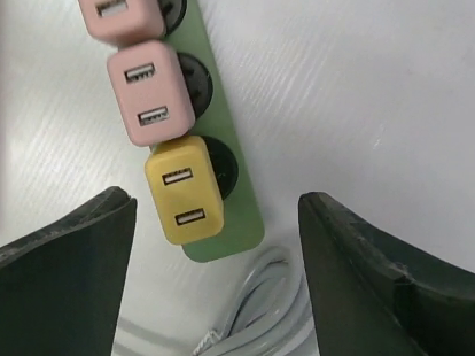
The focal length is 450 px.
Compared with 0.042 meters, is the yellow USB plug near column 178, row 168 wider? (Y/N)
Answer:
N.
in the picture, is the yellow USB plug down or up relative to the green power strip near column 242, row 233?
Answer:
up
